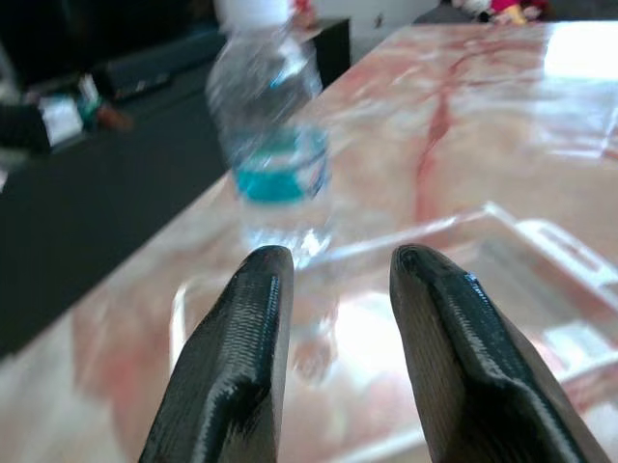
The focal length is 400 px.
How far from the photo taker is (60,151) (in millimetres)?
817

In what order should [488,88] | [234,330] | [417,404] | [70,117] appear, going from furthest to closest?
[70,117], [488,88], [417,404], [234,330]

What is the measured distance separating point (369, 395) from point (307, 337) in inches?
1.56

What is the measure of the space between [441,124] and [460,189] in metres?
0.112

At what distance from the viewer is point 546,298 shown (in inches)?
7.00

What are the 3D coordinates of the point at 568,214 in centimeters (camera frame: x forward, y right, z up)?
(22.3, 15.1, 1.1)

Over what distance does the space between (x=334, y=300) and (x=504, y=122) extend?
24.9 cm

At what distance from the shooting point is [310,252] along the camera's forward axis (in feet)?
0.726

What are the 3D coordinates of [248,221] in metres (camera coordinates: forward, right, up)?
(0.214, -0.034, 0.006)

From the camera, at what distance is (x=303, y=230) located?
224 millimetres

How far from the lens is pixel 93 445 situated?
0.152m

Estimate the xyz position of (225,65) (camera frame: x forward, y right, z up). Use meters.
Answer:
(0.172, -0.037, 0.075)

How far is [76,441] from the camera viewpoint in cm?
15.4

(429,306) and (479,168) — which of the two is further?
(479,168)

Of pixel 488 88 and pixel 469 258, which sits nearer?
pixel 469 258

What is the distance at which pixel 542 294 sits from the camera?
7.05 inches

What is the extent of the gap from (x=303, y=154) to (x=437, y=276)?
0.134 meters

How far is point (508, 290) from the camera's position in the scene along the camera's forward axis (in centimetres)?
18.3

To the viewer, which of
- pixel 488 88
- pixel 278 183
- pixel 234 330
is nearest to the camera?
pixel 234 330

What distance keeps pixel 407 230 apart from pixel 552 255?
0.074 meters

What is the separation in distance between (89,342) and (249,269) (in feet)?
0.521

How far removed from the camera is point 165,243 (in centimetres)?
25.1
